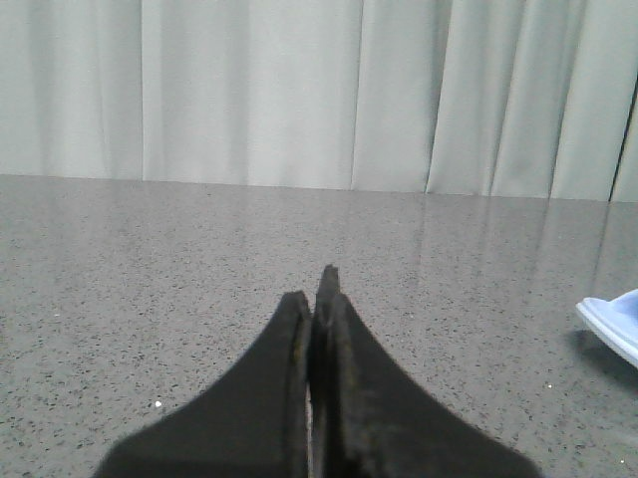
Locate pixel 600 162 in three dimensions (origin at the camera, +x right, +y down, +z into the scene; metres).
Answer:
(0.430, -0.083, 0.756)

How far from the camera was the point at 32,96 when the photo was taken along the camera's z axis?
703 millimetres

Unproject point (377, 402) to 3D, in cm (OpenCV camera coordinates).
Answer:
(0.8, 2.7, 7.1)

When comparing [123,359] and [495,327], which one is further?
[495,327]

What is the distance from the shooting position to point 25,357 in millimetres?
297

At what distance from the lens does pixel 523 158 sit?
0.76 m

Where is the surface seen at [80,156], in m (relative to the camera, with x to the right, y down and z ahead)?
(-0.358, -0.090, 0.735)

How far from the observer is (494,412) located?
0.880ft

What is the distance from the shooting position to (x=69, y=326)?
1.098 ft

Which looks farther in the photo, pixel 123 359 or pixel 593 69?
pixel 593 69

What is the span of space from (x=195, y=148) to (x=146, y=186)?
0.300 feet

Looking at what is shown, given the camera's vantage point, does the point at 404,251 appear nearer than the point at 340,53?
Yes

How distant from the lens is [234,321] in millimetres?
350

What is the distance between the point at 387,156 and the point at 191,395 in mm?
539

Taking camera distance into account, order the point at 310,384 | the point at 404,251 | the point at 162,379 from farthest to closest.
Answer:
the point at 404,251
the point at 162,379
the point at 310,384

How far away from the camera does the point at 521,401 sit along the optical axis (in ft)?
0.92

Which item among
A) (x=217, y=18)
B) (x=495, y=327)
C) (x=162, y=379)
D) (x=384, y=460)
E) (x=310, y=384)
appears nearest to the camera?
(x=384, y=460)

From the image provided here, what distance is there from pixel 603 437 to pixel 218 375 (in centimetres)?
20.9

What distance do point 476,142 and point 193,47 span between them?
0.43 metres

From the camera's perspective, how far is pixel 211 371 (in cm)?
29.1

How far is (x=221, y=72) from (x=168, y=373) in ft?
1.69

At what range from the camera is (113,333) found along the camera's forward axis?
0.33 m

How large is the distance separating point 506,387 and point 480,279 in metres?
0.17
